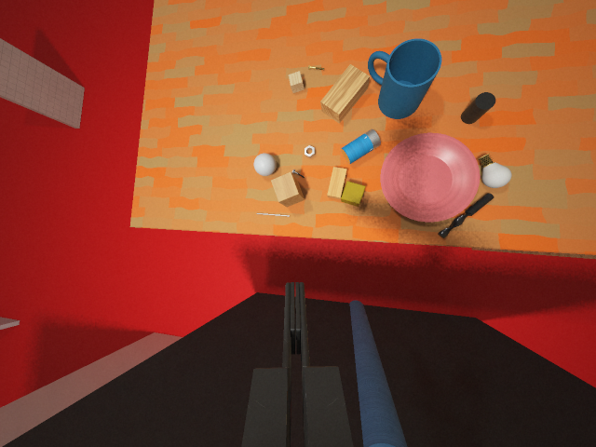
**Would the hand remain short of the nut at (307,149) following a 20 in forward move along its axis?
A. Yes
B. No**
B

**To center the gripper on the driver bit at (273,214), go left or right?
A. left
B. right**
A

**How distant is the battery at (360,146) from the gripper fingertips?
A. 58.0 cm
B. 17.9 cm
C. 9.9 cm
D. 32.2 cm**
D

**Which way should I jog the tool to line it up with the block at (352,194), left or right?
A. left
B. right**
B

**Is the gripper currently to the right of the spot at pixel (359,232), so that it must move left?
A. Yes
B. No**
B

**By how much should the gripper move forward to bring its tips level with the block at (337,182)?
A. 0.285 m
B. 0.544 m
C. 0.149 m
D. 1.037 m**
A

